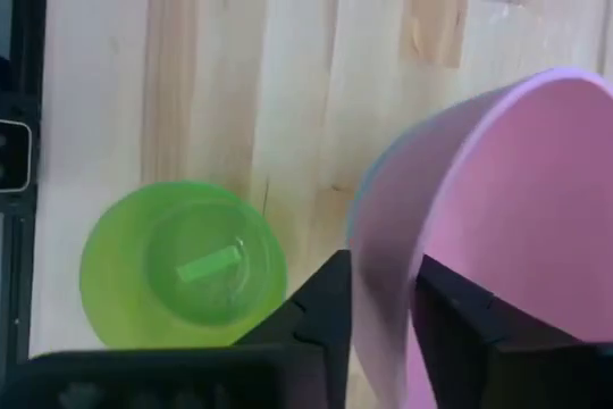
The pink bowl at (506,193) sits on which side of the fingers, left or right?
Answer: right
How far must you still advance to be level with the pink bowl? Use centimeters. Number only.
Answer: 6.0
